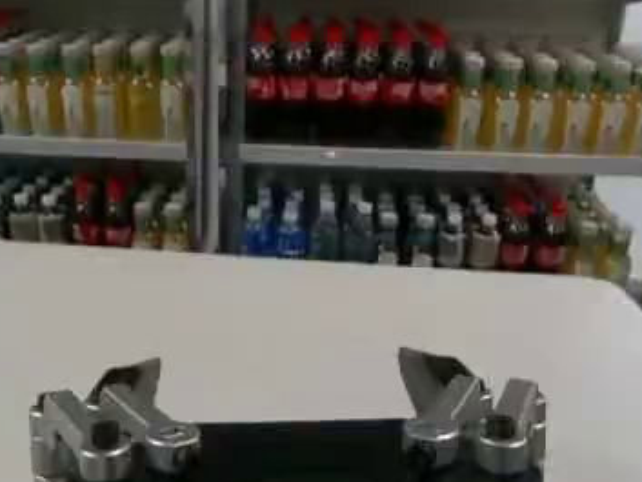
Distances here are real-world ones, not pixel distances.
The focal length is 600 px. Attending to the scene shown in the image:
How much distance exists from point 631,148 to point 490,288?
90.3 centimetres

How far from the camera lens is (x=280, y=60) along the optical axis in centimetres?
125.4

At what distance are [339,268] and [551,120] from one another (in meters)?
0.87

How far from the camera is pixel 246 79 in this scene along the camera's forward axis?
4.092 ft

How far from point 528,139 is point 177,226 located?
0.78 metres

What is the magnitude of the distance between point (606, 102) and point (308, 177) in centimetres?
66.9

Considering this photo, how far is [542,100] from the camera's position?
1259 mm

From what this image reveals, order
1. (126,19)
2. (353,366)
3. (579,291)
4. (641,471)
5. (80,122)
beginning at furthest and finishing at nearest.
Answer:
1. (126,19)
2. (80,122)
3. (579,291)
4. (353,366)
5. (641,471)

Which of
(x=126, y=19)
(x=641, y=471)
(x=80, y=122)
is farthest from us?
(x=126, y=19)

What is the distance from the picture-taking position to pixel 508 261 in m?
1.36

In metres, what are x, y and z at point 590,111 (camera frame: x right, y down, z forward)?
(0.543, -0.262, 1.270)

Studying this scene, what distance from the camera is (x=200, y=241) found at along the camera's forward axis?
49.53 inches

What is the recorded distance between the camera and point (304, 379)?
0.42 meters

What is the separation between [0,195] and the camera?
1.35m

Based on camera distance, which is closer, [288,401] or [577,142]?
[288,401]

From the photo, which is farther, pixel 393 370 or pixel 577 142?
pixel 577 142

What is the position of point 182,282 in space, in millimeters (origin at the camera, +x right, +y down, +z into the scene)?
(-128, 39, 548)

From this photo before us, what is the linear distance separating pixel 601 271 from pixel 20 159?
1.44 meters

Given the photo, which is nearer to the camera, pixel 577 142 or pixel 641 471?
pixel 641 471

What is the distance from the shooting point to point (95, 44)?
1295 mm

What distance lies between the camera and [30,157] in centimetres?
151.7

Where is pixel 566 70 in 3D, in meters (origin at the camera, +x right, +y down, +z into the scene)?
(0.490, -0.343, 1.254)

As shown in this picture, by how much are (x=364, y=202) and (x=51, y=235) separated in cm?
71.9
